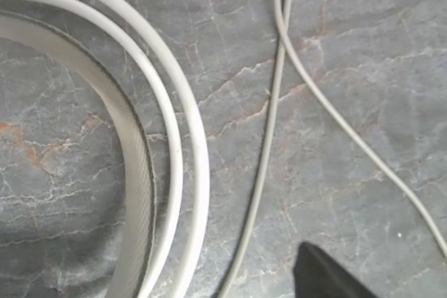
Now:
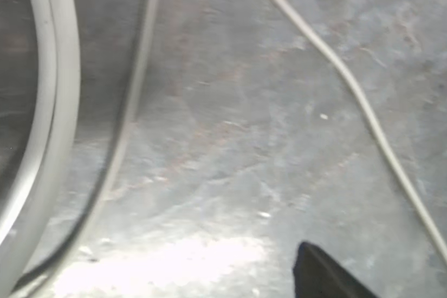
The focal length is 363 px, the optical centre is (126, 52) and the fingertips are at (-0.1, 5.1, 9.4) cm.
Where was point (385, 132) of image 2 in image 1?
out of view
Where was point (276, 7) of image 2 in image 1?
[359, 148]
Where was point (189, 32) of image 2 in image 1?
[294, 164]
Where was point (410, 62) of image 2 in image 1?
out of view
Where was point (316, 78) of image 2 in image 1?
[392, 204]
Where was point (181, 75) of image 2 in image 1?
[288, 195]
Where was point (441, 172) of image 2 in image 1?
out of view
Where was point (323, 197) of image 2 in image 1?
out of view
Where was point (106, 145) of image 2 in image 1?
[234, 243]
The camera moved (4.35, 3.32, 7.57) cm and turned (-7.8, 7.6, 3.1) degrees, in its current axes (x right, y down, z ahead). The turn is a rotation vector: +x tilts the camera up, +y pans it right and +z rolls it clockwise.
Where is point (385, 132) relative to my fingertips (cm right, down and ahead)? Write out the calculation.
Same point in image 1: out of view, so can't triangulate
Depth by eye ≈ 17.1 cm
Right of the camera ≈ 12.2 cm
Down from the camera ≈ 3.5 cm
From the fingertips = (right, down, depth) - fingertips = (12.2, 3.5, 17.1) - (-0.1, 5.1, 9.4) = (12.3, -1.6, 7.7) cm
Between the fingers? no
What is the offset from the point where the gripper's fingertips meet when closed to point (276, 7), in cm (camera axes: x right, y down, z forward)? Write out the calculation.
Same point in image 1: (359, 148)
Lens distortion: small, but non-square pixels can throw off triangulation
Depth by eye ≈ 15.4 cm
Right of the camera = (x - centre x) × depth / focal length = (276 - 126) × 15.4 / 363 = 6.4 cm
Down from the camera = (y - centre y) × depth / focal length = (7 - 52) × 15.4 / 363 = -1.9 cm
From the fingertips = (right, down, depth) - fingertips = (6.4, -1.9, 15.4) - (-0.1, 5.1, 9.4) = (6.5, -7.0, 6.0) cm
Between the fingers? no
